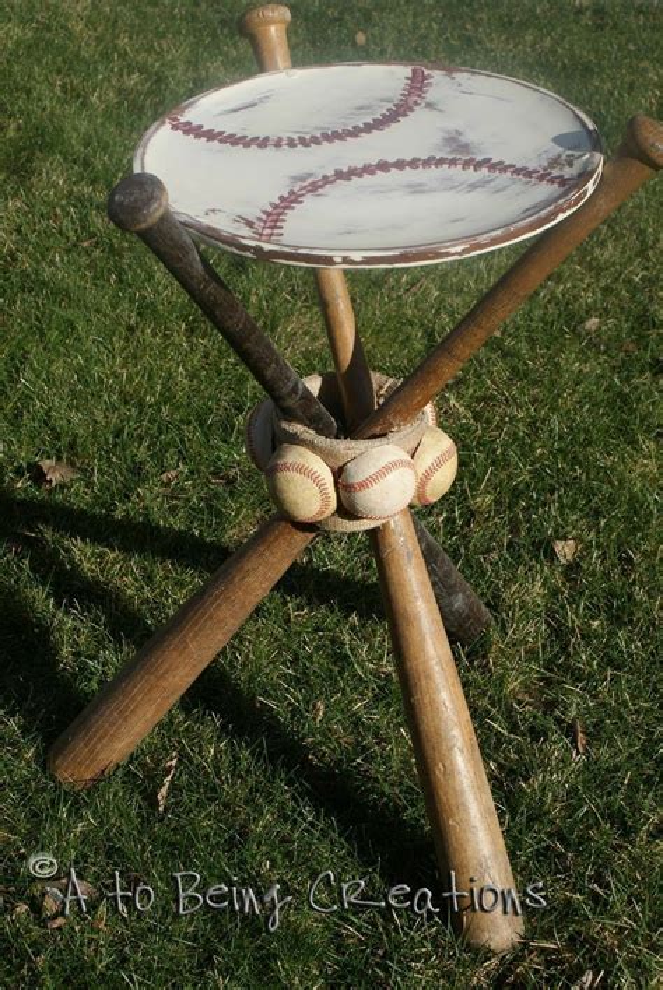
The maximum extent of the wooden baseball bat seen at x=418, y=627 is roughly 0.85 m.
A gripper closing on the worn baseball seen at x=301, y=484 needs an opening of about 0.07 m.
A ruler laid along the round table top would read about 0.39 m.
The wooden baseball bat seen at x=418, y=627 has a depth from the camera of 1.61 m.
The worn baseball seen at x=301, y=484 is at a depth of 1.59 m.
